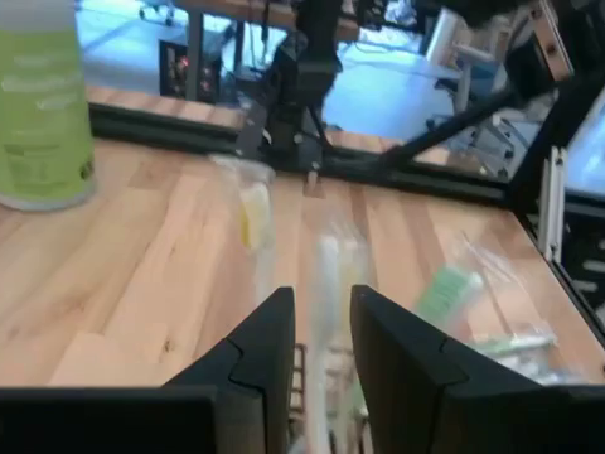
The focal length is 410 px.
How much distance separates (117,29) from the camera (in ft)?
11.716

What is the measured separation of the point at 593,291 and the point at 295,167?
1.792 ft

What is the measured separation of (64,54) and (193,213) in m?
0.202

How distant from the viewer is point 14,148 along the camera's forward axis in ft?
1.248

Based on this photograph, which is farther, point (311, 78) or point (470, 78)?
point (470, 78)

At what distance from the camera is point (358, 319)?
0.312 feet

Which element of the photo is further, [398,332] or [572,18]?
[572,18]

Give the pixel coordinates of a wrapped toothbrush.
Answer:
(327, 284)

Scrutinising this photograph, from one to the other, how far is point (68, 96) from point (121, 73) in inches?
108.18

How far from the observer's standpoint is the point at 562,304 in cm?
47.0

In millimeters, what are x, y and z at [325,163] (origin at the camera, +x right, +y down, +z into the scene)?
(33, -92, 597)

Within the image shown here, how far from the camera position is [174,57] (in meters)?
2.297

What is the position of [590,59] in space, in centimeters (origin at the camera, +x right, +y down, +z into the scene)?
(13.8, -8.0, 19.9)

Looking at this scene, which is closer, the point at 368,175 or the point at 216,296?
the point at 216,296

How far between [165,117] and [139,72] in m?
2.576

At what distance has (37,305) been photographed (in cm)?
33.5

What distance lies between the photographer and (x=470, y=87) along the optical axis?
7.741 ft

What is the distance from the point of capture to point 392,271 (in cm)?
46.2
